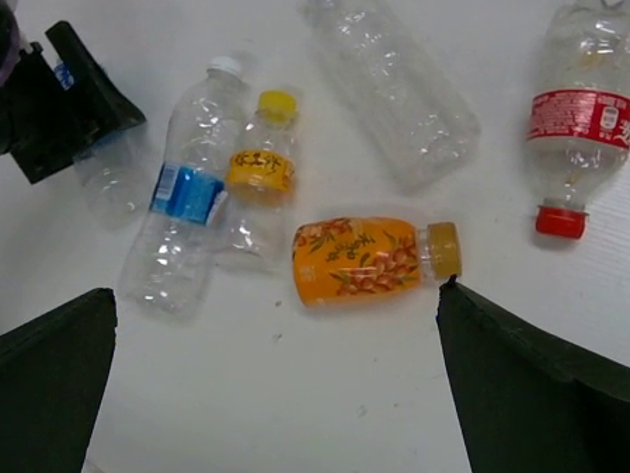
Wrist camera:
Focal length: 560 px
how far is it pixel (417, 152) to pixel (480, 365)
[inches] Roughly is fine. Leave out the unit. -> 13
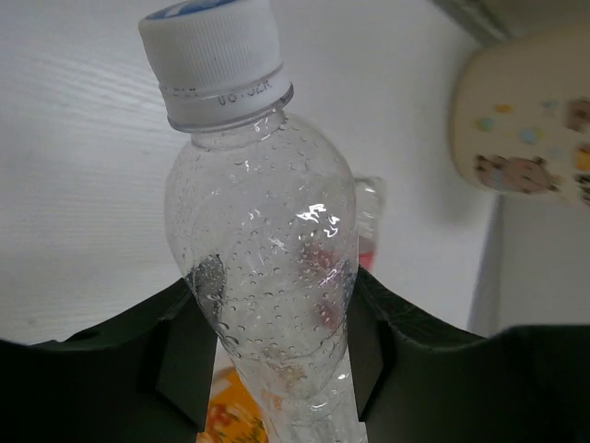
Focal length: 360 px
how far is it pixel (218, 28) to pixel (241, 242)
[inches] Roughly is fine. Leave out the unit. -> 2
